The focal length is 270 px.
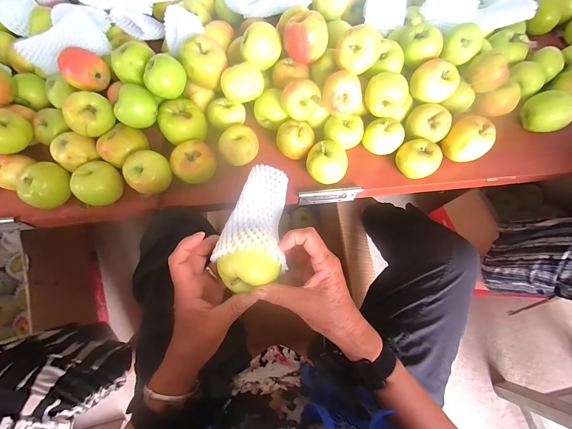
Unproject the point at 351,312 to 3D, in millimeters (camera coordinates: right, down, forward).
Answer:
(67, 100, 273)

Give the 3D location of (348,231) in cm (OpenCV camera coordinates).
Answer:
(14.1, 3.8, 60.8)

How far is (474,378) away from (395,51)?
84.8 centimetres

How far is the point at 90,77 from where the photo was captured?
0.416 meters

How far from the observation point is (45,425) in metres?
0.380

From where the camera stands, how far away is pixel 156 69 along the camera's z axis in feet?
1.255

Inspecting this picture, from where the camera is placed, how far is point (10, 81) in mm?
423

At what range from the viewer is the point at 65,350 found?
0.428 meters

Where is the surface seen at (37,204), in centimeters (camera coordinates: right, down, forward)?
(-36.4, -1.5, 39.4)

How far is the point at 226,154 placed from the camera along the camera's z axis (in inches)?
16.75

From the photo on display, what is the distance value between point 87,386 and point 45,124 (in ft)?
1.395

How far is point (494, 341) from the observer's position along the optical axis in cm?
76.5

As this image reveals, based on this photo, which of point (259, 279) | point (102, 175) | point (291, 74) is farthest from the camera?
point (291, 74)

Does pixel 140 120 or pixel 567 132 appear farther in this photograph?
pixel 567 132

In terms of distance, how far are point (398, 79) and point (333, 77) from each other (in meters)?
0.099

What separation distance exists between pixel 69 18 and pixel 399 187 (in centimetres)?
58.4

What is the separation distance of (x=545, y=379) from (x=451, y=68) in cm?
89.0

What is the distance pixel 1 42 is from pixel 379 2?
674 mm

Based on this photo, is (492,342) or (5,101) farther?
(492,342)

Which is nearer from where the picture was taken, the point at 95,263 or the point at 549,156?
the point at 549,156

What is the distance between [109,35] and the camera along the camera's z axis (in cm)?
45.6

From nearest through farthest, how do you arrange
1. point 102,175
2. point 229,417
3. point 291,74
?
point 229,417 < point 102,175 < point 291,74

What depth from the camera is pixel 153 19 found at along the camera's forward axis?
0.491 metres
